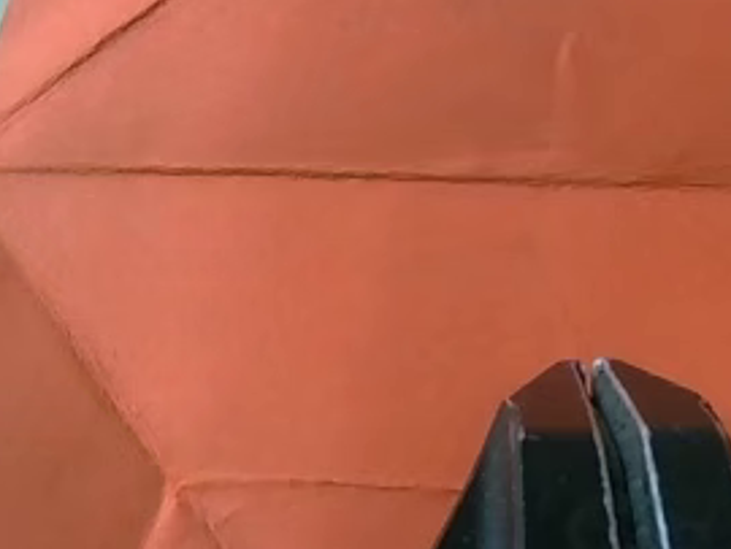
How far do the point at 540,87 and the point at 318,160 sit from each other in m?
0.026

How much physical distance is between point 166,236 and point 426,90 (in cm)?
3.3

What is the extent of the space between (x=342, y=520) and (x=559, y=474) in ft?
0.112

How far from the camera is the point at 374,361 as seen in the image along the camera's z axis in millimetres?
107

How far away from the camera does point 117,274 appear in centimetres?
11.8

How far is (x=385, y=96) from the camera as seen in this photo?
0.123 metres

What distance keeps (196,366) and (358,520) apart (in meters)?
0.024

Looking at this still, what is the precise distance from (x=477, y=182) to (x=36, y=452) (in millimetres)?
53

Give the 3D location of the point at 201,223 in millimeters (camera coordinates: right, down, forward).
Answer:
(-18, -5, 120)

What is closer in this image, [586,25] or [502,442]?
[502,442]

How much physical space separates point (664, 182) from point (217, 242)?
49mm

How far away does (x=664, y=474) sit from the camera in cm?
6.9

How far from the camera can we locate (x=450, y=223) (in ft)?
0.377

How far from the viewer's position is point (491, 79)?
0.398 feet

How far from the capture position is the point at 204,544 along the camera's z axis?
9.8 centimetres

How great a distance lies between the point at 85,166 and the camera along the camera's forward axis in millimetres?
127

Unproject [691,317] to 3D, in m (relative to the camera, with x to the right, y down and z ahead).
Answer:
(0.032, 0.004, 0.103)

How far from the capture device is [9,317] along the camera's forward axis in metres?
0.117

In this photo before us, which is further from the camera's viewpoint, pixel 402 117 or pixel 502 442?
pixel 402 117

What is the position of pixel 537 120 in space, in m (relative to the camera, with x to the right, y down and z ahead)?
(0.019, -0.017, 0.118)
